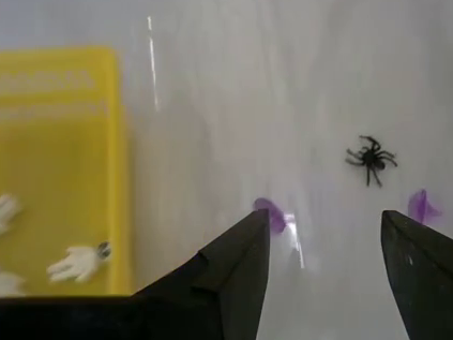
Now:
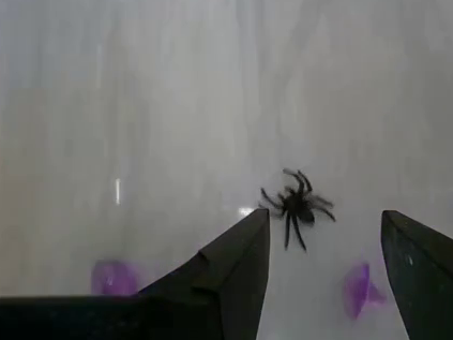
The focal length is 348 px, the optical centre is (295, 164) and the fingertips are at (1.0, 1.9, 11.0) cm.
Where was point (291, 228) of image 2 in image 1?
[370, 172]
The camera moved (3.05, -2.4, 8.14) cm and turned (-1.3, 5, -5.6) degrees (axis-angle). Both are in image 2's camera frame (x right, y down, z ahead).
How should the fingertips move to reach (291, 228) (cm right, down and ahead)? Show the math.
Same point in image 1: (370, 172)
Lens distortion: small
With the camera's turn undone = (370, 172) rotated by (1.3, -5, 5.6) degrees = (338, 170)
Disparity in y = 170 − 228 = -58 px
Pixels from centre = 170 − 164 = 6 px
Depth = (focal length × move down − pixels from centre × move ahead) ÷ disparity = (348 × (-2.4) − 6 × 8.14) ÷ (-58) = (-835.2 − 48.84) ÷ (-58) = -884.04 ÷ (-58) = 15.2 cm
Right of the camera = (x − centre x) × depth ÷ focal length = (291 − 295) × 15.2 ÷ 348 = -0.2 cm
Down from the camera = (y − centre y) × depth ÷ focal length = (228 − 164) × 15.2 ÷ 348 = 2.8 cm
From the fingertips = (right, down, depth) − fingertips = (-0.2, 2.8, 15.2) − (1.0, 1.9, 11.0) = (-1.2, 0.9, 4.2) cm
Between the fingers? no
